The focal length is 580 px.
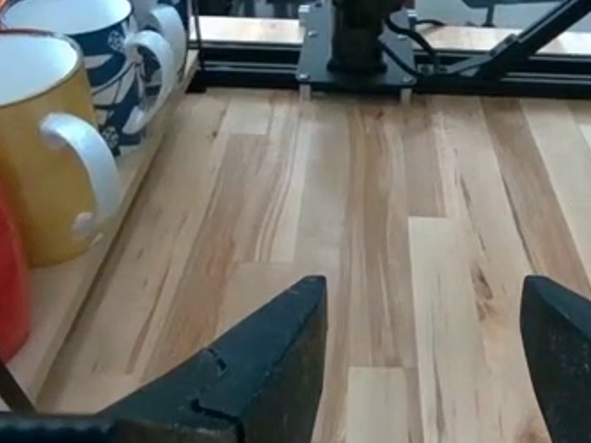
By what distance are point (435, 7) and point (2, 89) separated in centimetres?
220.5

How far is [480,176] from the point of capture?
50.1cm

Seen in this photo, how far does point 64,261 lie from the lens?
1.255 feet

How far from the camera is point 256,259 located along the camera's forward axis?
43.9 centimetres

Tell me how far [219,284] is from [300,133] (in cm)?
20.1

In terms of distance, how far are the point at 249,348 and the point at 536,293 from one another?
2.02 inches

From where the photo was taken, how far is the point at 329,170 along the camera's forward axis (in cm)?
51.8

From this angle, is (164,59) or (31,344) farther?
(164,59)

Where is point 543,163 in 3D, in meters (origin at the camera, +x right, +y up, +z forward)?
(0.232, 0.054, 0.510)

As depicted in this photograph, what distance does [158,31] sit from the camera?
0.45 metres

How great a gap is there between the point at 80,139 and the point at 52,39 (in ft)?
0.28

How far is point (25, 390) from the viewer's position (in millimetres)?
315

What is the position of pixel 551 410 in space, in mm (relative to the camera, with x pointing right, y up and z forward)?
(41, -31, 88)

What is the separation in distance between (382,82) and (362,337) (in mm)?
309

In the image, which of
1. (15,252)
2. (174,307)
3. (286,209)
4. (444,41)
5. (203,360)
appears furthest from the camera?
(444,41)

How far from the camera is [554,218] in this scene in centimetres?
45.5

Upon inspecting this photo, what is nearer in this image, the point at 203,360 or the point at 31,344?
the point at 203,360

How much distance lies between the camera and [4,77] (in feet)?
1.09

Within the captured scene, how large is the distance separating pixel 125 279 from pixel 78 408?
0.331 ft

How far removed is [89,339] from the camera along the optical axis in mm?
394

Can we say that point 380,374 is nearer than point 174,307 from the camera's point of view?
Yes

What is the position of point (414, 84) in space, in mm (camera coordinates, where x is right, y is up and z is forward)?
(126, 145, 592)

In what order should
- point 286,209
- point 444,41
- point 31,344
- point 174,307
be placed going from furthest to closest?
point 444,41 > point 286,209 > point 174,307 > point 31,344
